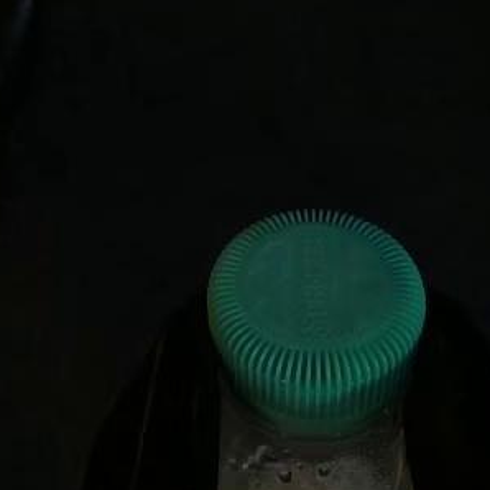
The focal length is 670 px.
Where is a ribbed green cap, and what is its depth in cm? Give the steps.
Position in the image: (314, 316)
Opposite edges: (209, 325), (423, 325)
Size in pixels = 423 - 209 = 214 px
Physical size ~ 2.7 cm
Depth = focal length * physical size / size in pixels = 670 * 2.7 / 214 = 8.5 cm
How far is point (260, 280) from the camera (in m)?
0.090
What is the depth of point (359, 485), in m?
0.089
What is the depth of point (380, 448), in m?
0.088
